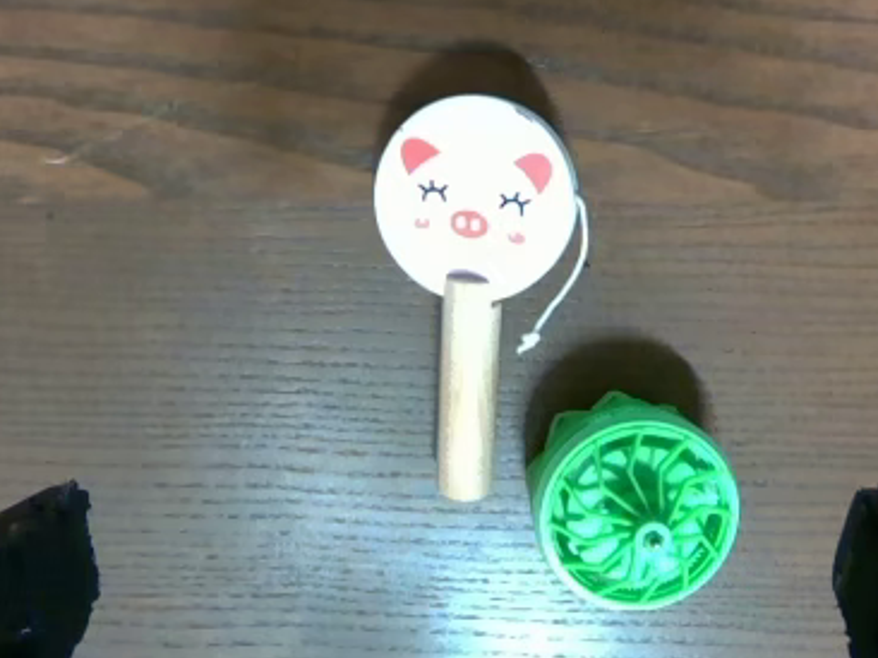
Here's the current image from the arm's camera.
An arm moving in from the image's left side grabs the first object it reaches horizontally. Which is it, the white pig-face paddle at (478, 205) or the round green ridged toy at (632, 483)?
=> The white pig-face paddle
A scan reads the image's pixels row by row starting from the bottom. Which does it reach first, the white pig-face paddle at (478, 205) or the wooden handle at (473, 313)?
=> The wooden handle
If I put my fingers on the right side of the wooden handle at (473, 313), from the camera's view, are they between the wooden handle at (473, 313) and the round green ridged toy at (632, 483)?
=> Yes
